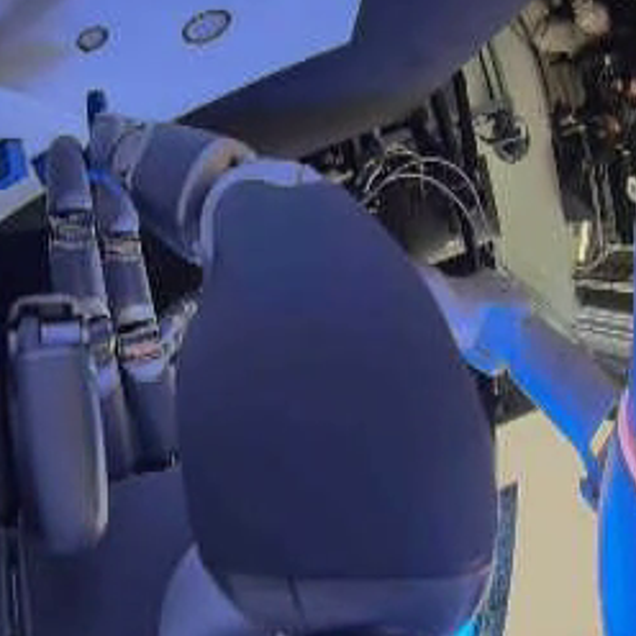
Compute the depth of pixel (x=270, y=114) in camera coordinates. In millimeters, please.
It's roughly 316 mm from the lens.
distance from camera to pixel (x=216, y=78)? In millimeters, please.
About 184 mm.
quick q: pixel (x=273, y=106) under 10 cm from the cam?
No
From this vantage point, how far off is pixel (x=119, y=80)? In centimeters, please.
It's 13.0 cm away.
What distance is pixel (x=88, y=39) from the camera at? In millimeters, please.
Maybe 90 mm.
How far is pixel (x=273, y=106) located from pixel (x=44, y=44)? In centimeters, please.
Straight line: 23.7 cm.
